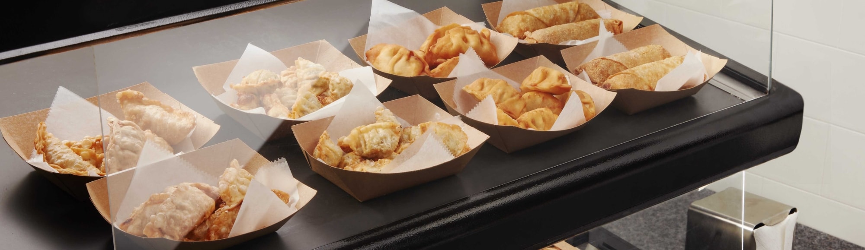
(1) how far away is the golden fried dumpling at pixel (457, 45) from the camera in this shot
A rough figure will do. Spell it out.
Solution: eighty-seven centimetres
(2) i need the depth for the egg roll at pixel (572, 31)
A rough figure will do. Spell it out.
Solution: ninety-four centimetres
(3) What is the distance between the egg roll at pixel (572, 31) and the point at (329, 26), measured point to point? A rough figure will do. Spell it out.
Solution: twenty-six centimetres
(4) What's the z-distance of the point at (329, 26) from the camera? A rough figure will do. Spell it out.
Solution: eighty-four centimetres
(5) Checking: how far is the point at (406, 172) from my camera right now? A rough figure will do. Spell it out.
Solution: sixty-nine centimetres
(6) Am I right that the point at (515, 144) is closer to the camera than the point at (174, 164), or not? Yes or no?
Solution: no
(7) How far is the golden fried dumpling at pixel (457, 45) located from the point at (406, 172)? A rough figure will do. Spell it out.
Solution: twenty-one centimetres
